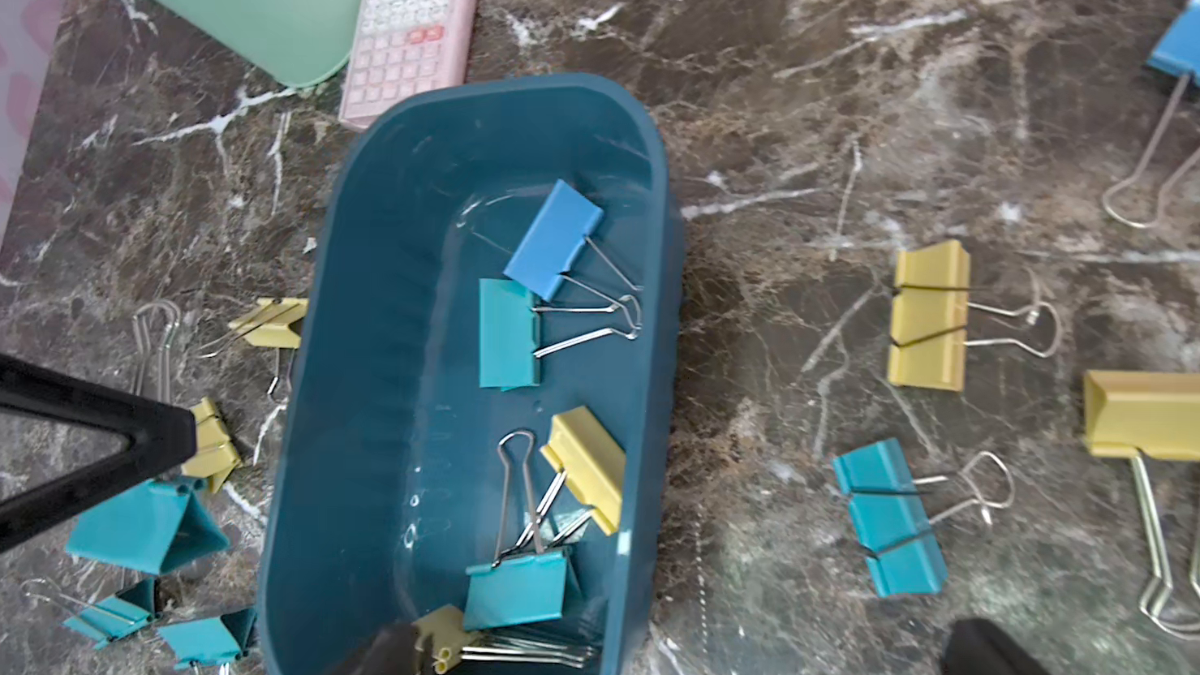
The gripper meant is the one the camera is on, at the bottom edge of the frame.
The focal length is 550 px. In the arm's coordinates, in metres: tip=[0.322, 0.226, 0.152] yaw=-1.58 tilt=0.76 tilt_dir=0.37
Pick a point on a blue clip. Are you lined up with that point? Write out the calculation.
Blue clip: at (208, 642)
Where the gripper would land if lowered vertically: (791, 559)
Gap right in the picture ≈ -0.319 m
Gap up in the picture ≈ -0.054 m
Picture right, in the arm's axes = (cos(yaw), sin(yaw)) = (cos(-1.58), sin(-1.58)) = (-0.009, -1.000)
Picture up, in the arm's axes = (-sin(yaw), cos(yaw)) = (1.000, -0.009)
Move = gap right × picture right + gap up × picture up = -0.319 × (-0.009, -1.000) + (-0.054) × (1.000, -0.009) = (-0.051, 0.319) m
Target = tip + move = (0.322, 0.226) + (-0.051, 0.319) = (0.271, 0.545) m
Length of the move = √((-0.051)² + 0.319²) = 0.323 m
Lined up (within 0.02 m)? 0.323 ≥ 0.02, so no
